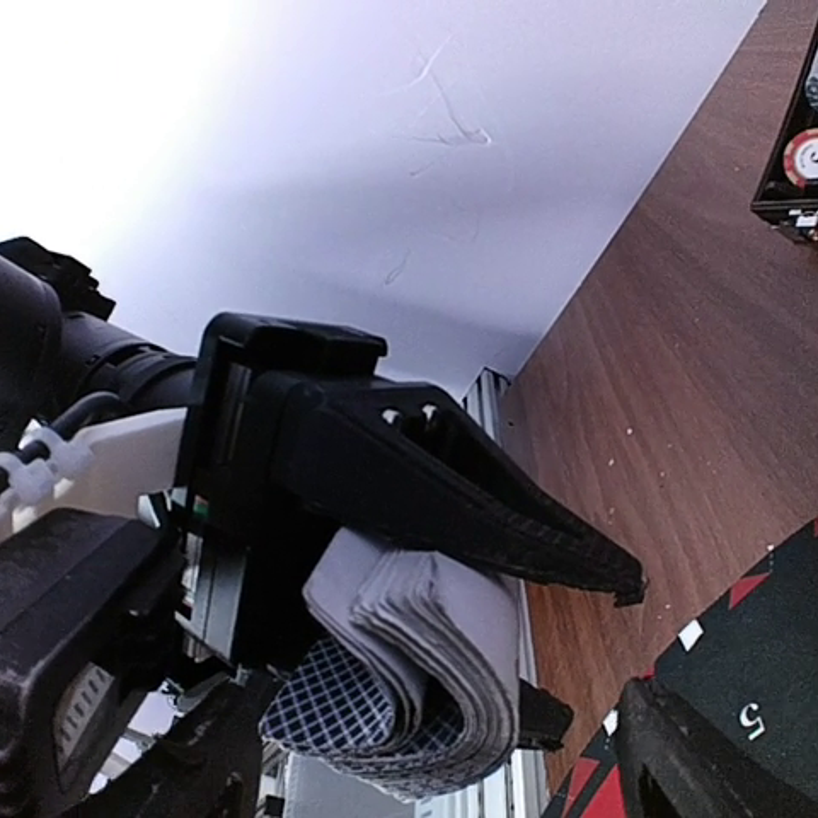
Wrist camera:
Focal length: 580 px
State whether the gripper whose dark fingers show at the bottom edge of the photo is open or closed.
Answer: It is open, with its two fingers spread apart.
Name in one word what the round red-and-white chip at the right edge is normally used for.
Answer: Gambling
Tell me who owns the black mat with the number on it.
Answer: Can't tell from the photo.
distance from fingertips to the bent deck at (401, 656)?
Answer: 1.5 cm
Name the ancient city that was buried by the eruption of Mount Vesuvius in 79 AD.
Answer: Pompeii was buried by that eruption, as was nearby Herculaneum.
